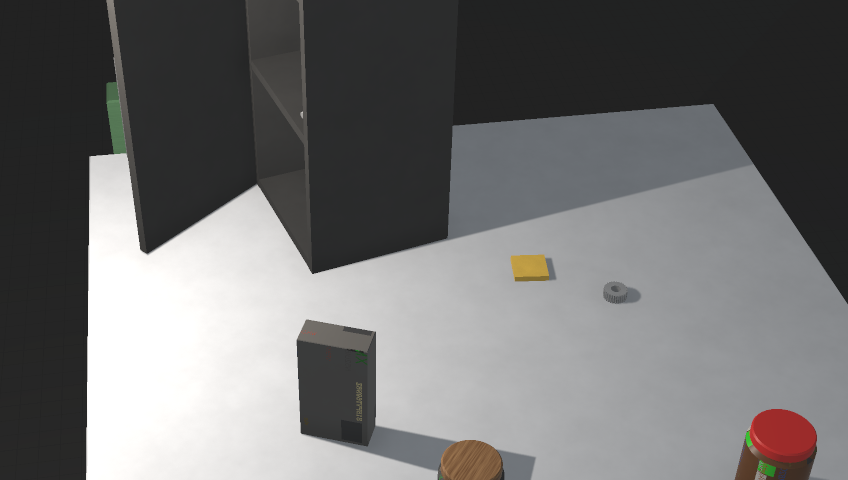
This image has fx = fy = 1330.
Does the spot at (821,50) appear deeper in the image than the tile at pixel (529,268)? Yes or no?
Yes.
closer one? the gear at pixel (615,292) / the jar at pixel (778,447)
The jar.
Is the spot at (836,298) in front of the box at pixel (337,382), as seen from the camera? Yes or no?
No.
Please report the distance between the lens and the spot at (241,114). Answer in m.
2.00 m.
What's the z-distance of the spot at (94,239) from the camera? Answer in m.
1.98 m.
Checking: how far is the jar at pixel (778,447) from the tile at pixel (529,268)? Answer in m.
0.52 m.
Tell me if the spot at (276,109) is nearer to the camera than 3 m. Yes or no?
Yes.
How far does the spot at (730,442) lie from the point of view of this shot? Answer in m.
1.68 m.
